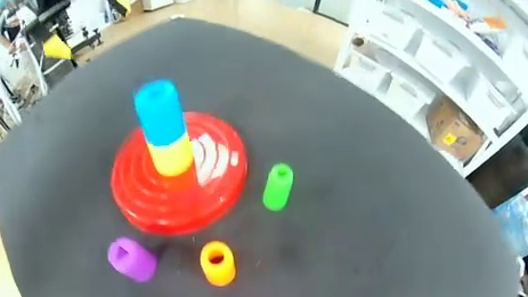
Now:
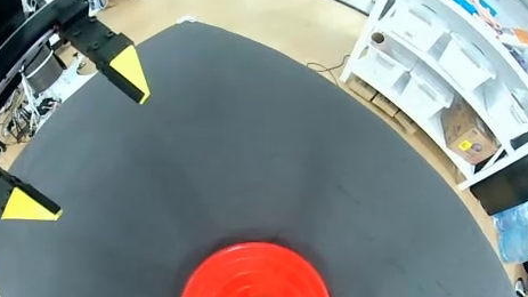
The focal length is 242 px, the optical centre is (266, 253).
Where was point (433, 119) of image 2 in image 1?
[418, 117]
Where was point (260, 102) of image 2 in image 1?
[219, 58]
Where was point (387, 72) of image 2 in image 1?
[370, 75]
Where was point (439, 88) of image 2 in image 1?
[419, 86]
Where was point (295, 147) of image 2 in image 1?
[239, 78]
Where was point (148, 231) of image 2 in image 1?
[121, 125]
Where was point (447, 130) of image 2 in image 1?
[432, 127]
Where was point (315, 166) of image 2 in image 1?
[252, 86]
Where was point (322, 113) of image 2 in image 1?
[266, 62]
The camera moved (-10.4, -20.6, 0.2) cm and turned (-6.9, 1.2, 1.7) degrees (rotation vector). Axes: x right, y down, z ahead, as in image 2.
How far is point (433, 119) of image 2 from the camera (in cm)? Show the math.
Same point in image 1: (418, 117)
Lens distortion: too large to triangulate
Estimated depth ≈ 104.6 cm
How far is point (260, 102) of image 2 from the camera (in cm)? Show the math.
Same point in image 1: (219, 58)
Lens distortion: too large to triangulate
Estimated depth ≈ 30.9 cm
